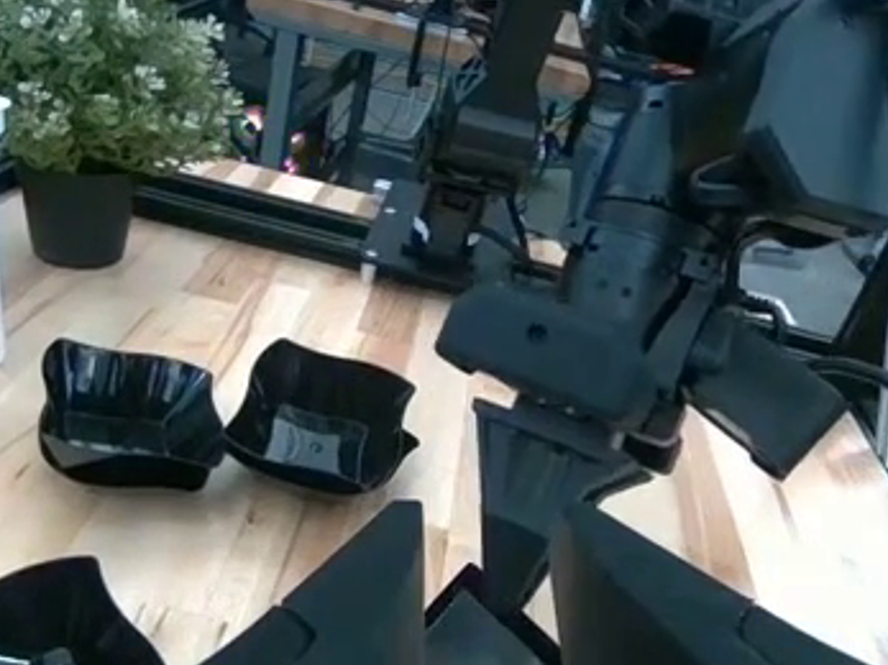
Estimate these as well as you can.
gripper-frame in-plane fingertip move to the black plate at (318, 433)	6.6cm to the left and 11.8cm down
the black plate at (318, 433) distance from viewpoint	45.7cm
